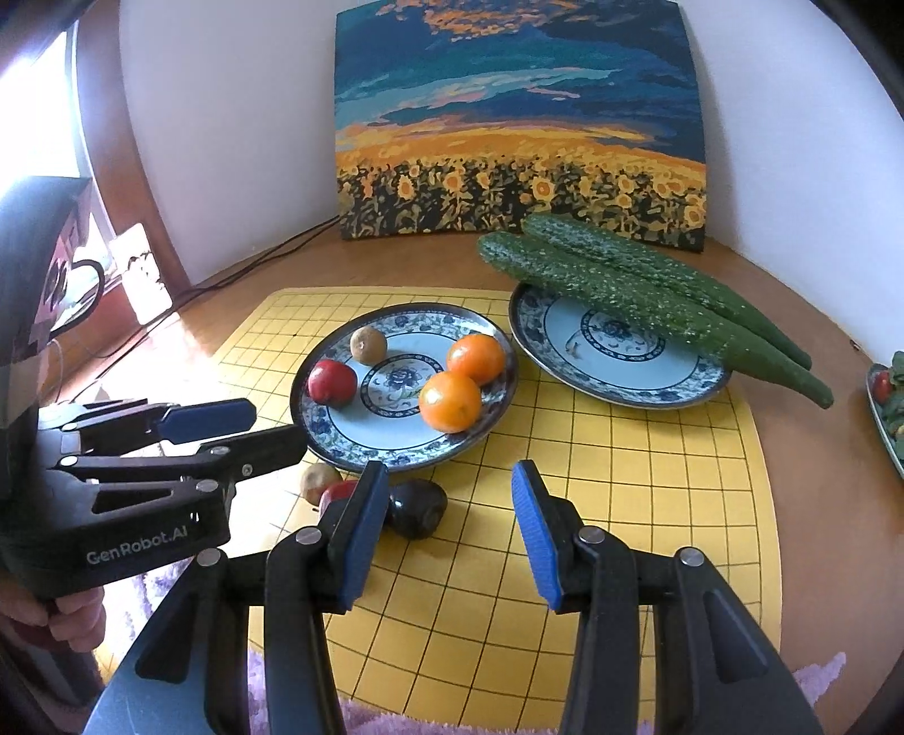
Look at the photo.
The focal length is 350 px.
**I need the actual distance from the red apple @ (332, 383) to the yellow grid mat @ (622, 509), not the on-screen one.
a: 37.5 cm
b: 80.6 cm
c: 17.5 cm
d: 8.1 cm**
c: 17.5 cm

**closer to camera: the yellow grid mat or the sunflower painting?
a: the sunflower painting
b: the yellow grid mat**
b: the yellow grid mat

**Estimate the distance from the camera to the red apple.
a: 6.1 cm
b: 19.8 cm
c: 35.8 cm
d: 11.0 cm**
b: 19.8 cm

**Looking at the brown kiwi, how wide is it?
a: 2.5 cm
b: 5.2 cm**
a: 2.5 cm

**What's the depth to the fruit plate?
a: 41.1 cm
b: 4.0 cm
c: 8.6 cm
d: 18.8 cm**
d: 18.8 cm

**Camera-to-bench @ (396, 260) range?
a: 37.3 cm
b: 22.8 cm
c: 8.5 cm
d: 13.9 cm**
a: 37.3 cm

